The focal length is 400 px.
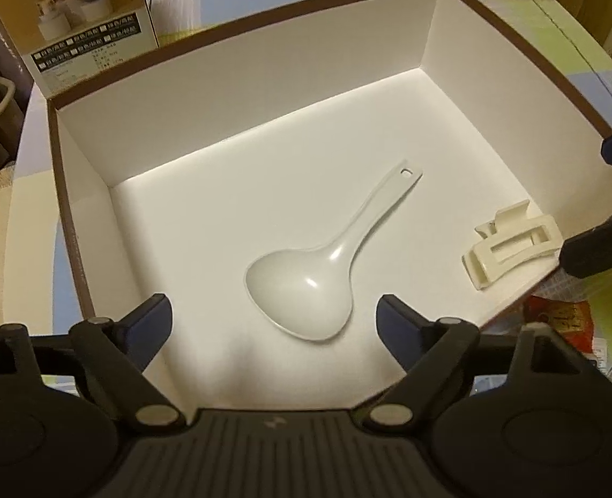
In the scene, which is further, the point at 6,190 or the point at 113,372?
the point at 6,190

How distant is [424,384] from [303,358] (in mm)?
201

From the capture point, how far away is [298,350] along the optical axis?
0.885 ft

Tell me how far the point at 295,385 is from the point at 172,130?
0.215 metres

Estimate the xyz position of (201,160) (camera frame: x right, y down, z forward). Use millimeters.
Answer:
(-90, -75, 330)

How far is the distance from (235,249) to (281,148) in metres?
0.099

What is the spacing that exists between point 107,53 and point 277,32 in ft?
0.589

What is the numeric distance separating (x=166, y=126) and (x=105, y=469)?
0.945 ft

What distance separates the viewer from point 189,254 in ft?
0.975

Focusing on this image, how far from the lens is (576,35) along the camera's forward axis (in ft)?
1.426

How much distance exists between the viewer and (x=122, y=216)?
0.306m

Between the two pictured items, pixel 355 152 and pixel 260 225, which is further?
pixel 355 152

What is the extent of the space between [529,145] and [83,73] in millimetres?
421

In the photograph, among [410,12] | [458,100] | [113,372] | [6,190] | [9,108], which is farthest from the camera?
[9,108]

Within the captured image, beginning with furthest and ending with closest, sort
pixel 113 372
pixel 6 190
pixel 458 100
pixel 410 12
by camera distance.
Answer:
1. pixel 6 190
2. pixel 458 100
3. pixel 410 12
4. pixel 113 372

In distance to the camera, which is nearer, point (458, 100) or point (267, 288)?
point (267, 288)

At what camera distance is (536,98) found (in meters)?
0.264

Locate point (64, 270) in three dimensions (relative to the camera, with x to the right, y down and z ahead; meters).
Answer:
(-0.199, 0.022, 0.288)

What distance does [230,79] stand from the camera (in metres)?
0.282

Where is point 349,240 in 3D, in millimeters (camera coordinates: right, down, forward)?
(32, -6, 288)

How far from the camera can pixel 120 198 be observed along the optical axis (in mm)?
313

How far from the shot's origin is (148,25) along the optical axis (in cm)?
31.1

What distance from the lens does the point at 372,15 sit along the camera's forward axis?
0.950 ft
